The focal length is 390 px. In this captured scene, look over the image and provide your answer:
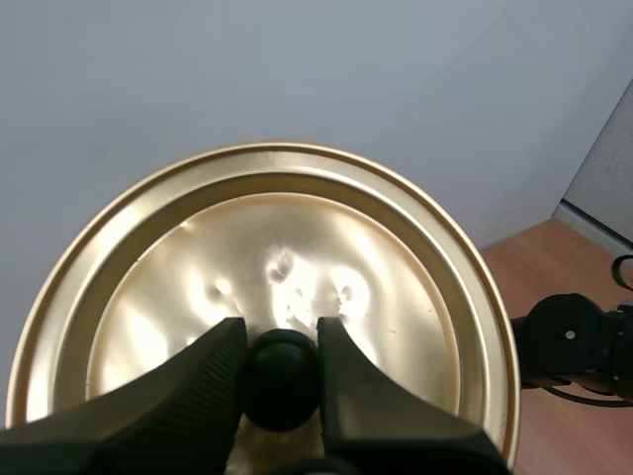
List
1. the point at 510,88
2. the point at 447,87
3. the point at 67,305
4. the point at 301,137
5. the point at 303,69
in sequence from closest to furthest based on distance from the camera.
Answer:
the point at 67,305 < the point at 303,69 < the point at 301,137 < the point at 447,87 < the point at 510,88

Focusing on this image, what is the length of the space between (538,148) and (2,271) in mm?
642

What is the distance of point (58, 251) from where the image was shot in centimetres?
28.8

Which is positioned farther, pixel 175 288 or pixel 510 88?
pixel 510 88

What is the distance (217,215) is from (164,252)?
0.95 inches

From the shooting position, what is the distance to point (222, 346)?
0.326 feet

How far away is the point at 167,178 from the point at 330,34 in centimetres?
20.2

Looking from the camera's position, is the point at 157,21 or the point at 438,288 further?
the point at 157,21

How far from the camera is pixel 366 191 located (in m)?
0.15

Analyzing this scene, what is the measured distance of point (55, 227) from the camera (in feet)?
0.90

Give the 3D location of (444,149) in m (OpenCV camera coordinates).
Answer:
(0.142, -0.102, 0.452)

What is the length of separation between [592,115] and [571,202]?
19.1cm

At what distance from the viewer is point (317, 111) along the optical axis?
32.5cm

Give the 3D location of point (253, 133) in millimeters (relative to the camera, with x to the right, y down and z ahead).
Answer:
(-56, -83, 307)

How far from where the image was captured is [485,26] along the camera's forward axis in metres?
0.36

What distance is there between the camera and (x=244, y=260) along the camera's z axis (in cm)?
14.6

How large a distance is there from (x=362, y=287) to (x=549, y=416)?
18.18 inches

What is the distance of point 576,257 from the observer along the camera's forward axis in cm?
67.5

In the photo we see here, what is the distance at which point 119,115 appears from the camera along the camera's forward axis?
0.809 ft

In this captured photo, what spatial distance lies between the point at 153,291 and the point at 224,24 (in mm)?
186

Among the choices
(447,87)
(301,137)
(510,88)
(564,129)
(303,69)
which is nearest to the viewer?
(303,69)

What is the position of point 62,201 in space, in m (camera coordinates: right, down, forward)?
(-0.181, -0.025, 0.265)

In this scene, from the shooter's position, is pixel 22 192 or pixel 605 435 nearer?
pixel 22 192
